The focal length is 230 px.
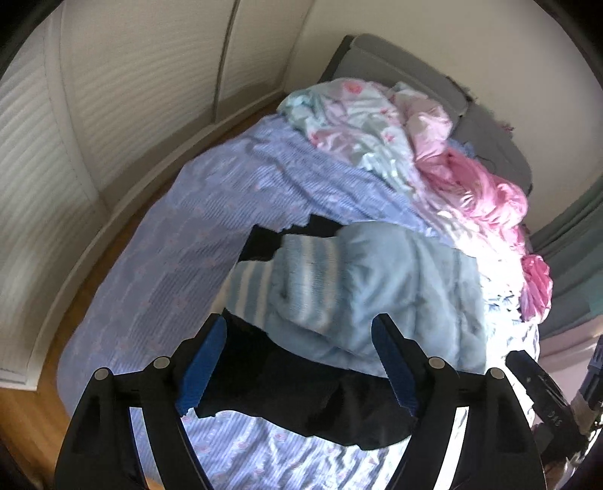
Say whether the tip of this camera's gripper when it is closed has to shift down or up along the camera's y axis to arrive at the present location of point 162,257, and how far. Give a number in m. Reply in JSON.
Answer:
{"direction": "up", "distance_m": 0.033}

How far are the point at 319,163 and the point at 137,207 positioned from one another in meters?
0.904

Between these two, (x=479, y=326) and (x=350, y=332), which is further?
(x=479, y=326)

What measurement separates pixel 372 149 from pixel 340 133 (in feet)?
0.392

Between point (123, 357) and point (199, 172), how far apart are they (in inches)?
16.61

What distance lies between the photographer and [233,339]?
7.68 inches

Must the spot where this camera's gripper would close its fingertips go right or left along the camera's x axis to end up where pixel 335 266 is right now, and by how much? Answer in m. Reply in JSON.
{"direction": "right", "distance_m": 0.025}

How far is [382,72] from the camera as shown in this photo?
1054 mm

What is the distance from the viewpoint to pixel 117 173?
722mm

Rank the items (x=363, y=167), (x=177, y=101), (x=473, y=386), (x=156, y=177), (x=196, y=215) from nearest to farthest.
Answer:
(x=473, y=386), (x=196, y=215), (x=363, y=167), (x=177, y=101), (x=156, y=177)

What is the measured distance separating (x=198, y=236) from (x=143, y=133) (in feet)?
2.532

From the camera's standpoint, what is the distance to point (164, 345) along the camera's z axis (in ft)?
1.018

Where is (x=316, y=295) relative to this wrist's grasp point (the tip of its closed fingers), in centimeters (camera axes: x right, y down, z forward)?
(1.2, -1.0, 1.4)

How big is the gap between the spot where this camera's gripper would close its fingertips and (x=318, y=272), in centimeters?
3.4

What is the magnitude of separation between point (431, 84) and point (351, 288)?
1.675m

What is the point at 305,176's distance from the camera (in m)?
0.556

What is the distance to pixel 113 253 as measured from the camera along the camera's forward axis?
819mm

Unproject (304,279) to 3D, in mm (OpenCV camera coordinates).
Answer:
(4, 15, 147)

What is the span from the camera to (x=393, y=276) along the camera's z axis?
0.163m

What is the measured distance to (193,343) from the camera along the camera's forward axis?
81 millimetres

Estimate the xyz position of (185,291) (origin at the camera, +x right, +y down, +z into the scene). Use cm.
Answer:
(-18.9, 5.9, 35.7)

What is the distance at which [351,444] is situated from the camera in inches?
7.50

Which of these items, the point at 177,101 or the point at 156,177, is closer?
the point at 177,101

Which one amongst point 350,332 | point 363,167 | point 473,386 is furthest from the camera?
point 363,167

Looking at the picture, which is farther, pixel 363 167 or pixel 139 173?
pixel 139 173

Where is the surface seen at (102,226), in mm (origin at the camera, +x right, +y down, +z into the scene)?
(-872, -134, 758)

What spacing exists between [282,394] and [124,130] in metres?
1.017
